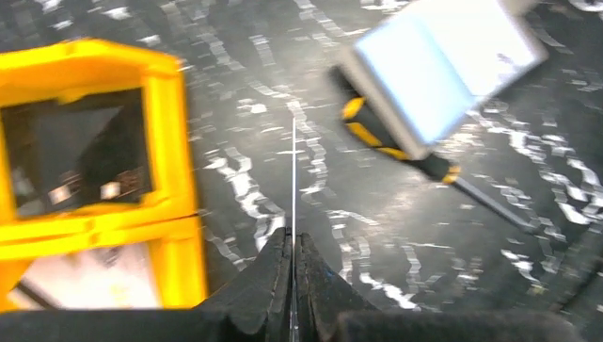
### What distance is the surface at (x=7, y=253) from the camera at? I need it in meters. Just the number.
0.255

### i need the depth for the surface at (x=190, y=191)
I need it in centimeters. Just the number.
30.4

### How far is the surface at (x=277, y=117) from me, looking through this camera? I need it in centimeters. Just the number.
34.2

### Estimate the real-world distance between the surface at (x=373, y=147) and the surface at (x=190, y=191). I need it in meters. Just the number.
0.154

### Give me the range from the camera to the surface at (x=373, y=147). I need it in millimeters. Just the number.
346

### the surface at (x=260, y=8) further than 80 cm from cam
no

